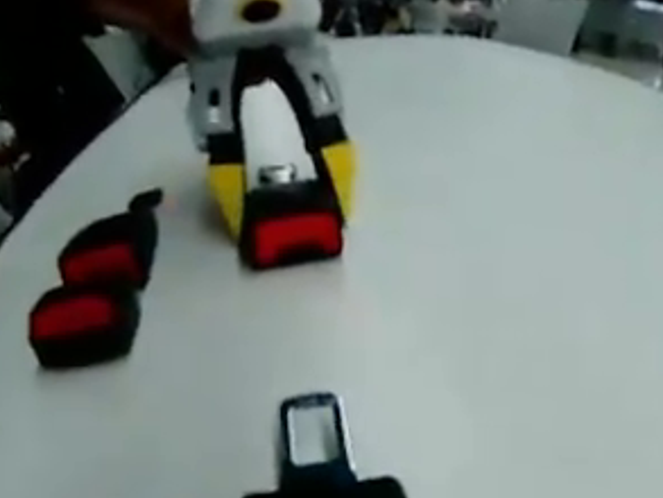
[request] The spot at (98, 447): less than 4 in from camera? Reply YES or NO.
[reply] NO
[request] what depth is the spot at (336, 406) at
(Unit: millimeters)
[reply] 150
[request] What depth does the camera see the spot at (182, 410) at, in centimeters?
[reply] 17.0
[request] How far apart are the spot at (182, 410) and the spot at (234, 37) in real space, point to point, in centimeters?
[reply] 21.4
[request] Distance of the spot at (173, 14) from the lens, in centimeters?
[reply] 30.5
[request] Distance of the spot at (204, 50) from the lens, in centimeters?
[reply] 27.7
